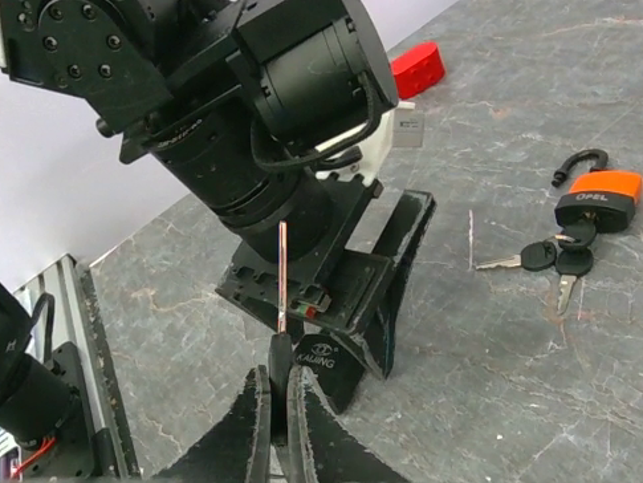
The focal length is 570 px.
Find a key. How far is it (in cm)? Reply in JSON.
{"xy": [534, 260], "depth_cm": 39.1}
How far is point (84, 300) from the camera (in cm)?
67.2
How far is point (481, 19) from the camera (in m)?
0.670
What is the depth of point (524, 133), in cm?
49.3
